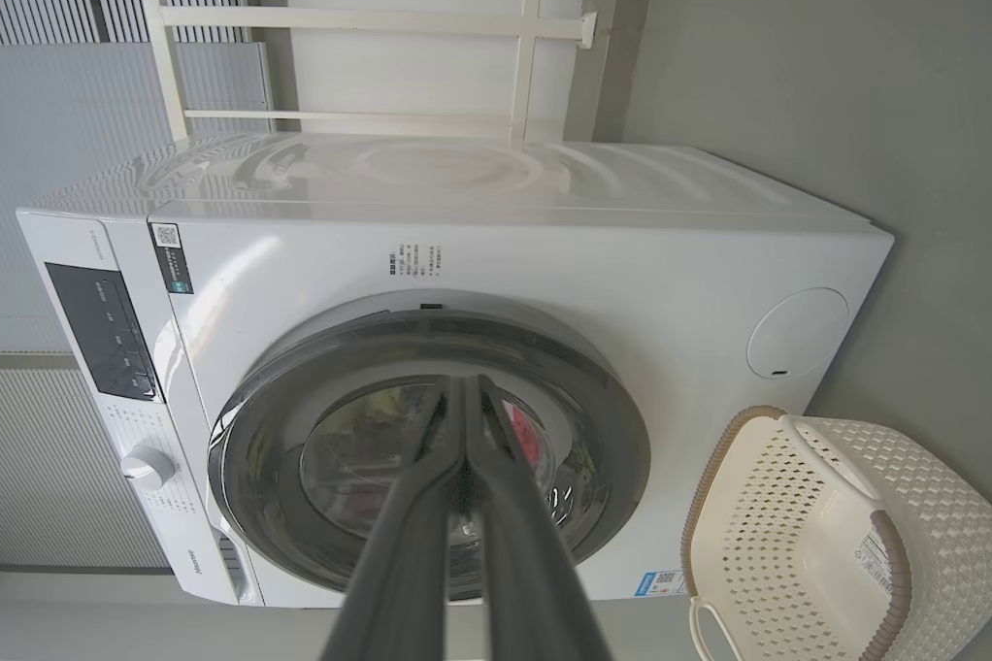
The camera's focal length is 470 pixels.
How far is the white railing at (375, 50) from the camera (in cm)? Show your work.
True span ≈ 69.7 cm
Edge pixels: (153, 50), (534, 50)
Span in pixels = 534 − 153 = 381 px
Depth = focal length × true span / span in pixels = 470 × 69.7 / 381 = 86.0 cm
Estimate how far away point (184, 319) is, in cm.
43.7
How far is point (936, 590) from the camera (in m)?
0.282
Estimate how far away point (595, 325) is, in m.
0.429
